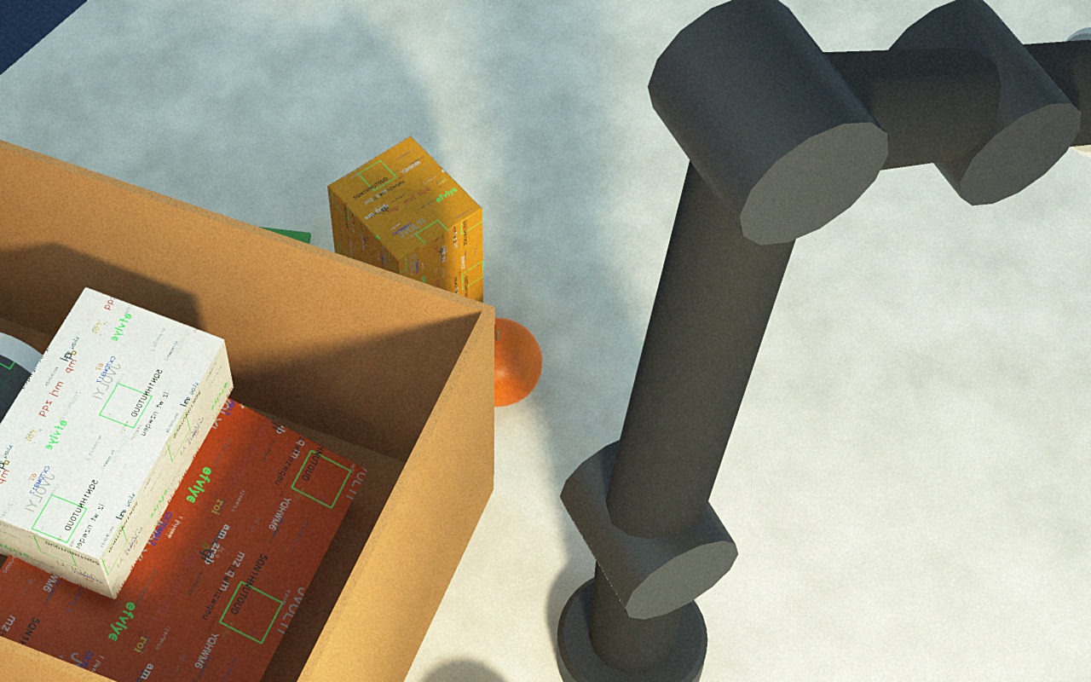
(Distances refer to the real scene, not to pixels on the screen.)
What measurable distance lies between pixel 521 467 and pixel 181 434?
0.853ft

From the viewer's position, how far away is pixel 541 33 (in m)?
1.566

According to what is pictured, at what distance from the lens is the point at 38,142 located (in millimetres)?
1492

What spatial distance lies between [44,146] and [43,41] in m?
0.108

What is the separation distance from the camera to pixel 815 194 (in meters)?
0.827

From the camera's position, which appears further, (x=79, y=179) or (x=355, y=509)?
(x=355, y=509)

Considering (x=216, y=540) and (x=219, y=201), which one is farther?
(x=219, y=201)

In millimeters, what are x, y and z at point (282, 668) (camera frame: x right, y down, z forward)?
(-170, 211, 1254)

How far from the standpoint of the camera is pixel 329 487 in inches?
49.69

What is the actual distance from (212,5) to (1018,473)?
73.5 cm

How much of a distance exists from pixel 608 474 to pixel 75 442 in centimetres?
32.3

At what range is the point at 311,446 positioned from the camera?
4.170 feet

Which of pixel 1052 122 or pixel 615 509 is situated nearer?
pixel 1052 122

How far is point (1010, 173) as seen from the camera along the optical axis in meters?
1.002

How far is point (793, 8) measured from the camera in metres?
1.587

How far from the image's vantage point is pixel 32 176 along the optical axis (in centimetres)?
122.1

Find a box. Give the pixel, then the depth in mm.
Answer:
[105, 438], 1163 mm

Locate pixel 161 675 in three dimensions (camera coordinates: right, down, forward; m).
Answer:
(-0.232, 0.202, 1.175)
